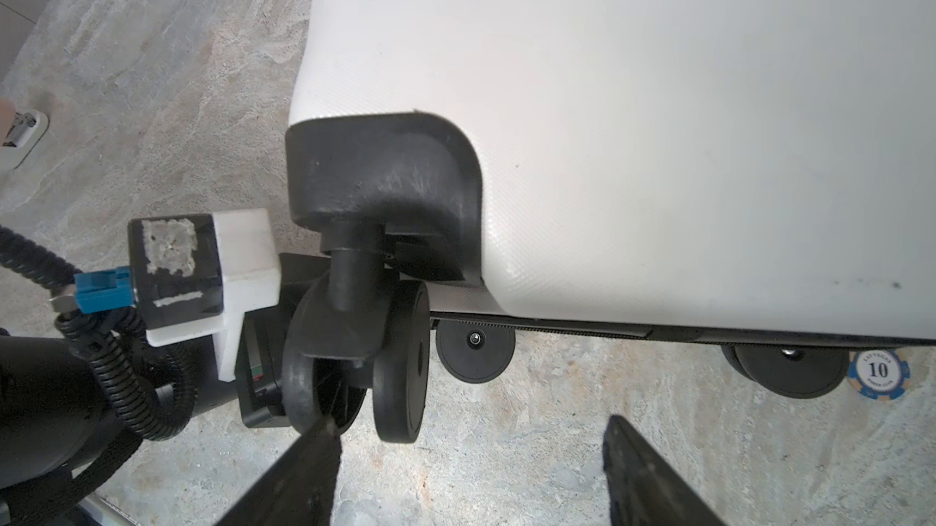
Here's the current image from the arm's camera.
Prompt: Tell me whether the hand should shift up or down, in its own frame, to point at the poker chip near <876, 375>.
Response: Move down.

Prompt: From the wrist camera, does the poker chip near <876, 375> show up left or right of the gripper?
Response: Right, that's it.

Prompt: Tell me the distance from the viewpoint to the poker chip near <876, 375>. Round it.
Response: Maybe 10 in.

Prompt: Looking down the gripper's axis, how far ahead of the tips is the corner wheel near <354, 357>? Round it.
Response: It's 1 in.

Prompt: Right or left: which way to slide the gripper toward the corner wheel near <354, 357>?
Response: For the corner wheel near <354, 357>, it's left.

